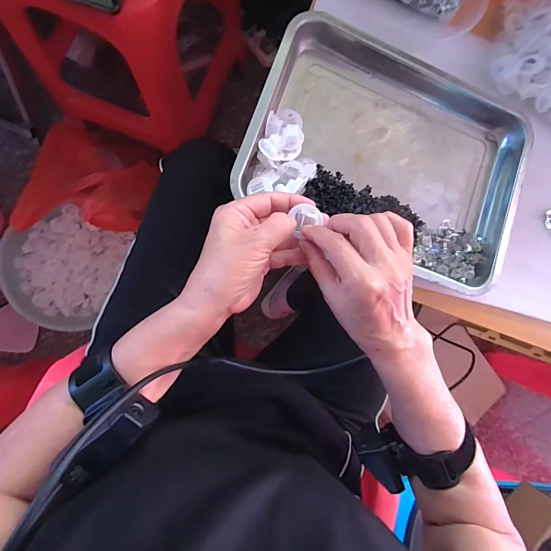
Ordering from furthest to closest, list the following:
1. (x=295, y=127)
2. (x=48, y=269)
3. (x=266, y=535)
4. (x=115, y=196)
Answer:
(x=48, y=269)
(x=115, y=196)
(x=295, y=127)
(x=266, y=535)

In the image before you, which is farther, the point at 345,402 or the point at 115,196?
the point at 115,196

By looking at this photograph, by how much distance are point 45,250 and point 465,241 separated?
3.169 feet

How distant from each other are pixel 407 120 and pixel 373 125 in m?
0.057

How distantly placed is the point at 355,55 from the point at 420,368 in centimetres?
40.6

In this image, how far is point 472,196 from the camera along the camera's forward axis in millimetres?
456

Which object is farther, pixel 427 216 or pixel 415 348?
pixel 427 216

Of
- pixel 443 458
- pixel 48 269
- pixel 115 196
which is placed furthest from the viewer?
pixel 48 269

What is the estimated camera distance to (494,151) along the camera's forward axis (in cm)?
45.5

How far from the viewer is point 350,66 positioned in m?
0.425

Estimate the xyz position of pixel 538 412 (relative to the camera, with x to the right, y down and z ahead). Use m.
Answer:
(0.831, 0.424, 1.030)

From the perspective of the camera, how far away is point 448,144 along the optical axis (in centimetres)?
45.4

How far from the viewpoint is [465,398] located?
26.64 inches

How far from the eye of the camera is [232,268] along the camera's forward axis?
26.8 centimetres

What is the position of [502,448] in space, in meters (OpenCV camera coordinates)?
(0.689, 0.515, 1.004)

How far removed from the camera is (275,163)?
40.0cm

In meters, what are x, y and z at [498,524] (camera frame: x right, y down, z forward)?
(0.213, 0.233, 0.322)

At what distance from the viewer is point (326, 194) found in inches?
16.25

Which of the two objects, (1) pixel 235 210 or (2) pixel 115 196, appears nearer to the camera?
(1) pixel 235 210

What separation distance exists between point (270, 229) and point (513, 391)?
44.68 inches

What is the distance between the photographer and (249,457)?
0.918ft

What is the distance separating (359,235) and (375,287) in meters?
0.046

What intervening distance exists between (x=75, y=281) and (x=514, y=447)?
1.357 m
